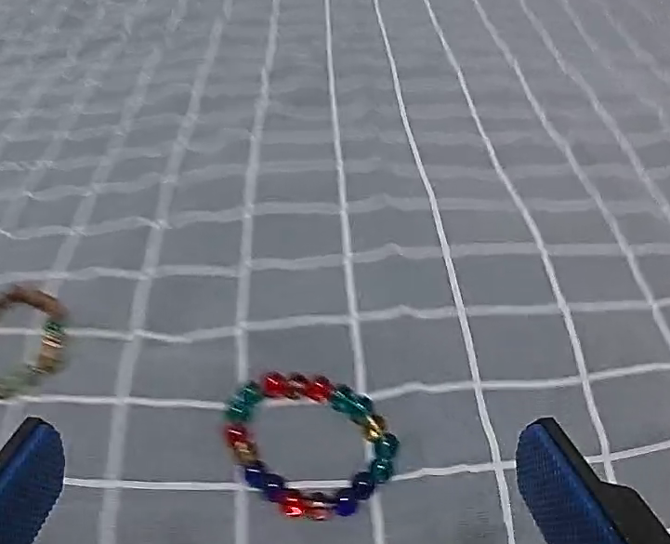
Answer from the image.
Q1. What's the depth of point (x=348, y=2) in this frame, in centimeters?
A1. Roughly 51.5cm.

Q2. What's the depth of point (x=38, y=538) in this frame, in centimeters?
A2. Roughly 17.8cm.

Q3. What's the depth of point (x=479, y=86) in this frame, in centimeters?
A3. Roughly 40.1cm.

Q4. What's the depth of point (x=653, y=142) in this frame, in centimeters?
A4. Roughly 34.5cm.

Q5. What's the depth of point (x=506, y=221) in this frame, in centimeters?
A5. Roughly 29.1cm.

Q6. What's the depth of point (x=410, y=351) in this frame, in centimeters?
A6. Roughly 23.7cm.

